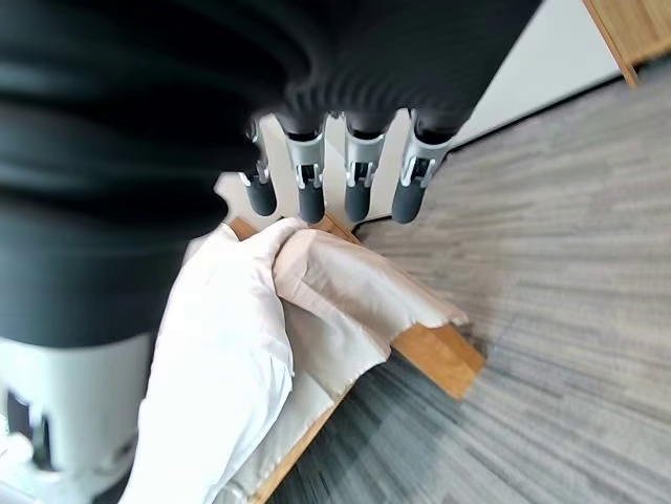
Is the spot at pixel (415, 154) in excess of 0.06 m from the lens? Yes.
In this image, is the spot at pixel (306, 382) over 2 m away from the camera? No.
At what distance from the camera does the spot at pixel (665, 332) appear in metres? ~0.561 m.
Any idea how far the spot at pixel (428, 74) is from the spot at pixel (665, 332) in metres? ~0.765 m.
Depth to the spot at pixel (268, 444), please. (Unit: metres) ~0.650 m.
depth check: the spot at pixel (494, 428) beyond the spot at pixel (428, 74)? Yes.
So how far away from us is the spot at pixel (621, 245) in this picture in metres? ~0.739 m.
